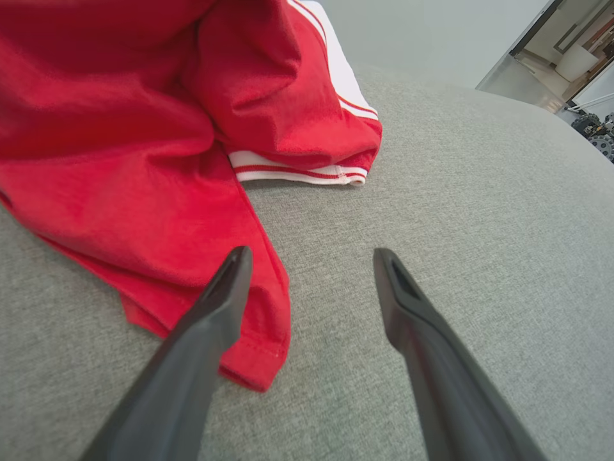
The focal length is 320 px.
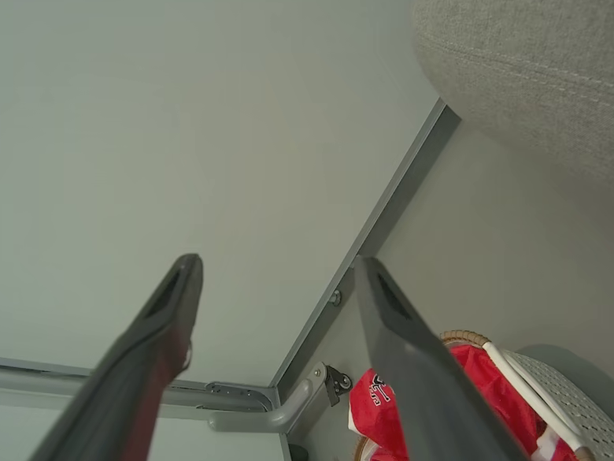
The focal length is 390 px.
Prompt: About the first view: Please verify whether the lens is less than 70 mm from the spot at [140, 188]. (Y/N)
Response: N.

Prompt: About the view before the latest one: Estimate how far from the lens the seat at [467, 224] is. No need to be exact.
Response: Around 236 mm.

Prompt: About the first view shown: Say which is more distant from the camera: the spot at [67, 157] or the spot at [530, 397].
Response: The spot at [530, 397] is deeper.

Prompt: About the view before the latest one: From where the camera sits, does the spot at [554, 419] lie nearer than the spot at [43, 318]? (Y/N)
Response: N.

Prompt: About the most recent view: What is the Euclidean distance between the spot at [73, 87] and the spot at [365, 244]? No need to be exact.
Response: Just about 637 mm.

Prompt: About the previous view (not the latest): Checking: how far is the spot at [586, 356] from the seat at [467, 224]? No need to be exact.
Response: Looks like 115 mm.

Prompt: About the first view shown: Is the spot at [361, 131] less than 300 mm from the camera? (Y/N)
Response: Y.

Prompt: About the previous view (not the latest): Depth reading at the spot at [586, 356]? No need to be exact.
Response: I'd estimate 204 mm.

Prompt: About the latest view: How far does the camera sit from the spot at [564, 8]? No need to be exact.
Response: Approximately 193 mm.

